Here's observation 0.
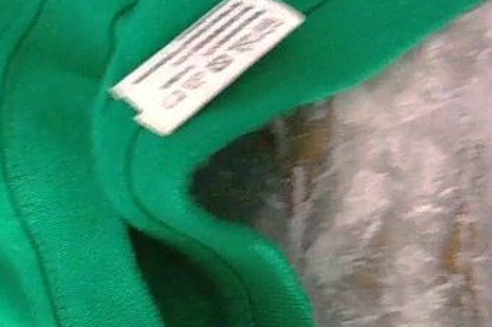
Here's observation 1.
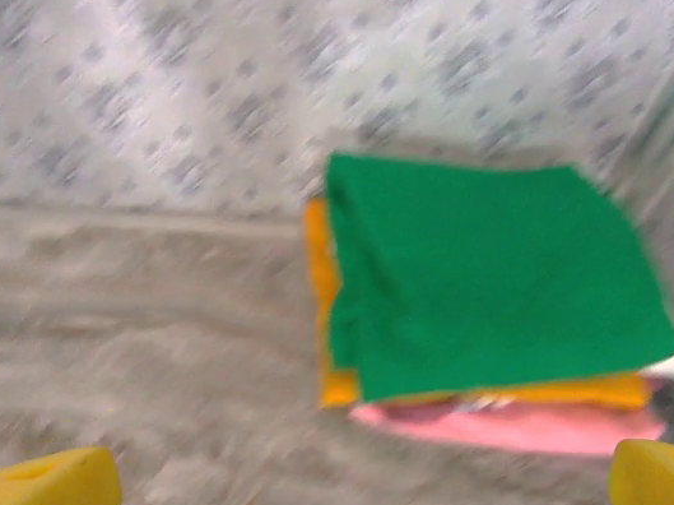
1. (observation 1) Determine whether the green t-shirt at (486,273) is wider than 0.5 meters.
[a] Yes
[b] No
[b] No
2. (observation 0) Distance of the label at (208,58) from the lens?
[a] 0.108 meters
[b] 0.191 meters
[a] 0.108 meters
